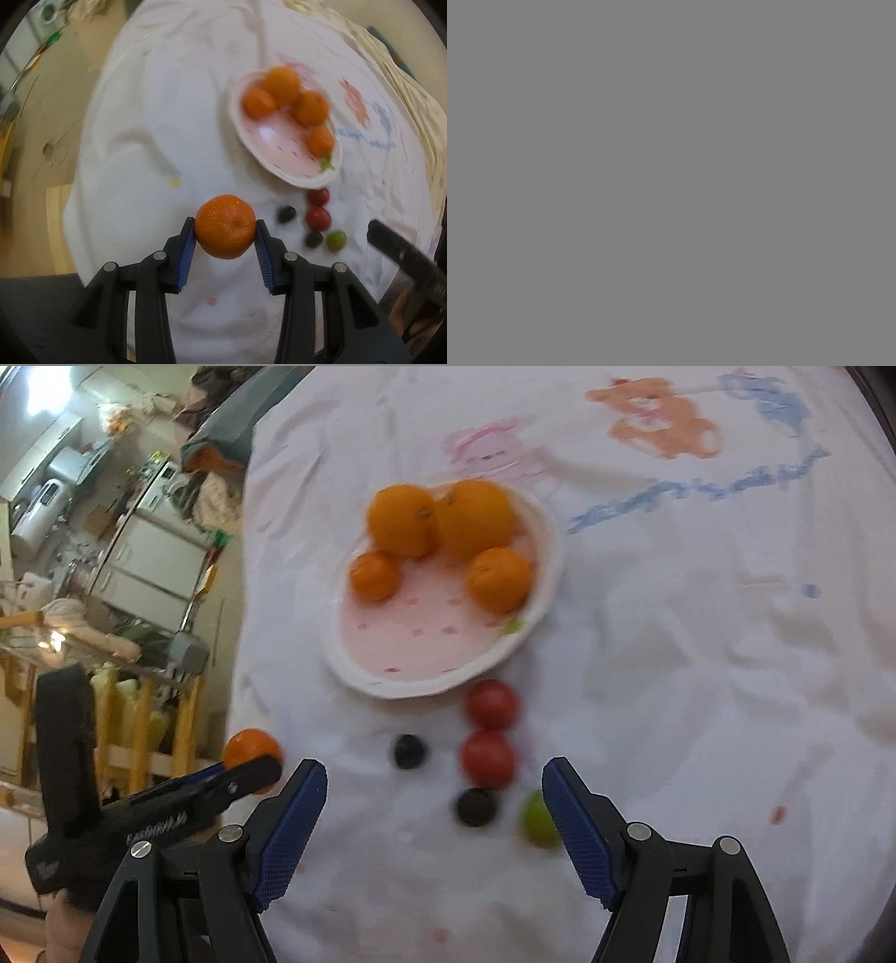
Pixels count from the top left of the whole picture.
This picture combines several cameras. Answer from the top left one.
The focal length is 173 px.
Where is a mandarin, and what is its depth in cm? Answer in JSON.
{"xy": [225, 229], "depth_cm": 9.8}
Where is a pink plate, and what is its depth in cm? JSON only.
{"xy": [282, 165], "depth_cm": 21.6}
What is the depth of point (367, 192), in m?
0.26
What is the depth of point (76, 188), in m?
0.15
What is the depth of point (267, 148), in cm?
21.8
